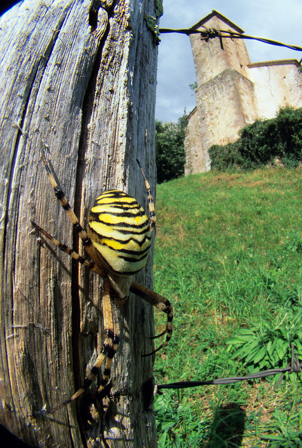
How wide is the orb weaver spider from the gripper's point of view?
~0.019 metres

